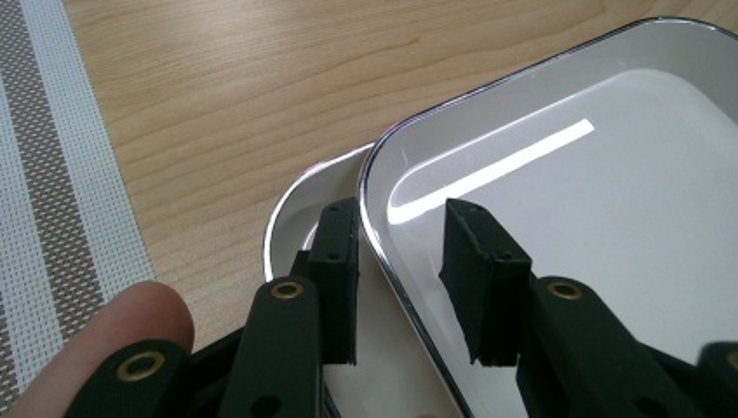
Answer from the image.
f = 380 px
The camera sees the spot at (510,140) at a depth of 0.161m.
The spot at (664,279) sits 0.133m from the camera.
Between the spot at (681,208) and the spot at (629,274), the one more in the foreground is the spot at (629,274).
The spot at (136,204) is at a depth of 0.123m.
